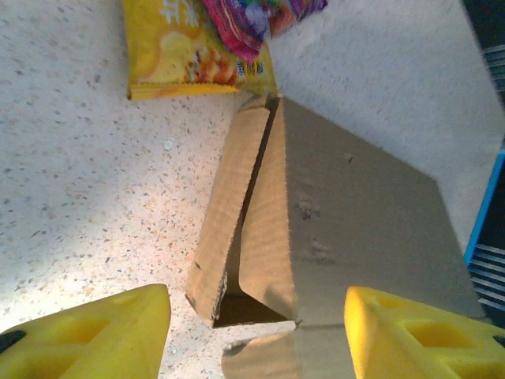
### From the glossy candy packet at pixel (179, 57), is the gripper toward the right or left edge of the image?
right

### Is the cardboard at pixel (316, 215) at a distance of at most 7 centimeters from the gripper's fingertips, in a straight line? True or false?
false

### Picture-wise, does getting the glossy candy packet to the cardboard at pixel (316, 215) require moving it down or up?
down

